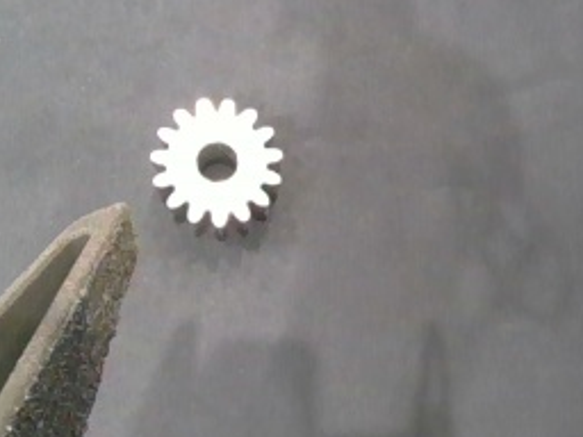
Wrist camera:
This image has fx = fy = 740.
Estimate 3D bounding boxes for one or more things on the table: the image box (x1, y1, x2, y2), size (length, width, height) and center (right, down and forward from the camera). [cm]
1. small white gear: [150, 98, 282, 237], [4.9, 4.8, 3.3], [-3.0, -1.8, 30.9] cm

